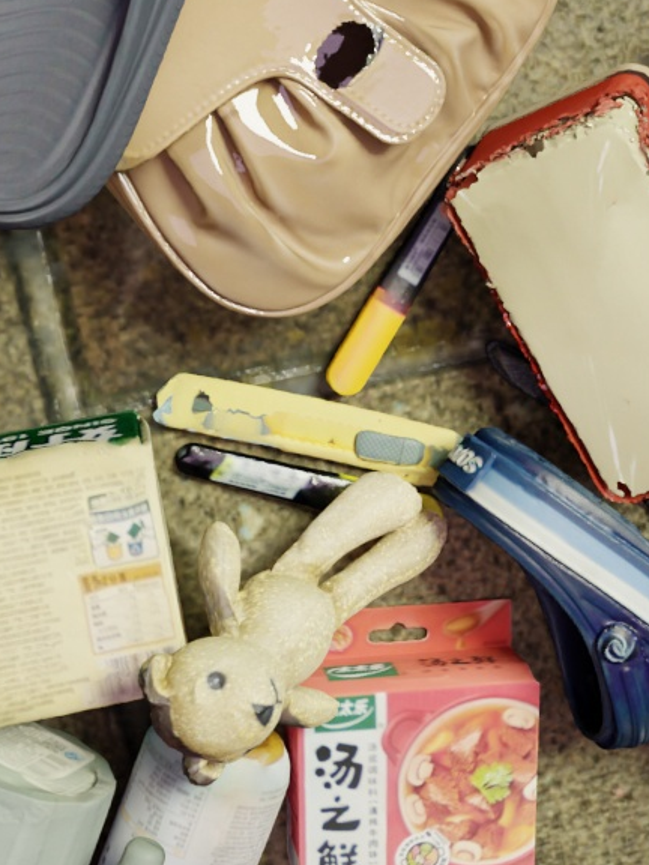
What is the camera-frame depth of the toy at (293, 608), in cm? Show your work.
Opposite edges: (392, 473), (190, 780)
Real size parallel to the image plane ≈ 15.4 cm
Size in the image = √((392 - 190)² + (780 - 473)²) = 367 px
Focal length ≈ 1380 px
Distance = focal length × real size / size in the image = 1380 × 15.4 / 367 = 57.9 cm
